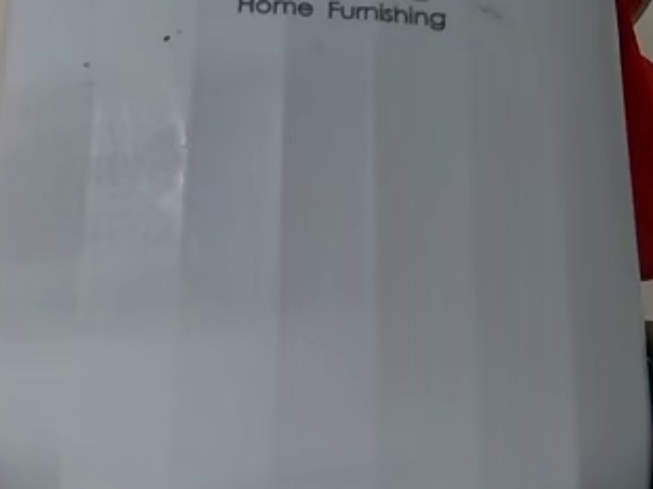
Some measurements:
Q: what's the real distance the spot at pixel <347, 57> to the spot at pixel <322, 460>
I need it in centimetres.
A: 3.5 centimetres
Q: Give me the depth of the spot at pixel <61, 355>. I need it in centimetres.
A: 6.4 centimetres
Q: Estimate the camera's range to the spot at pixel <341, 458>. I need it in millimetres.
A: 63 millimetres
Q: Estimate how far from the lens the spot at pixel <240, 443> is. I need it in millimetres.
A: 62 millimetres
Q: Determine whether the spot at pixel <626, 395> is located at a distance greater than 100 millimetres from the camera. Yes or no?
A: no
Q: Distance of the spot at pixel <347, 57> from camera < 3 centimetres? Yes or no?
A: no
